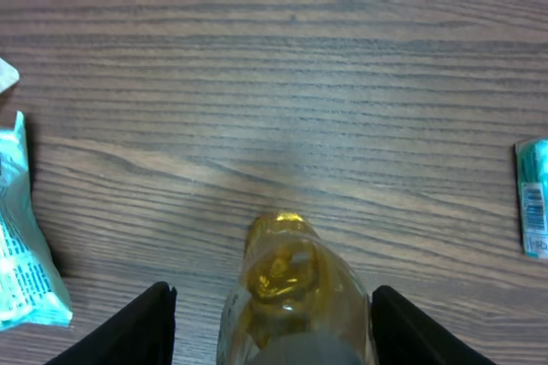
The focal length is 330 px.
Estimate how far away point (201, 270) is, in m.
0.210
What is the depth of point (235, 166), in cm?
21.2
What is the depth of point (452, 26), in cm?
21.9
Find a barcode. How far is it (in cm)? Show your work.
Position in the image: (532, 189)
Endpoints: (531, 184), (535, 231)
Size in pixels = √((535 - 531)² + (231 - 184)²) = 47 px
Real size ≈ 3.0 cm
Distance from the camera = focal length × real size / size in pixels = 330 × 3.0 / 47 = 21.1 cm
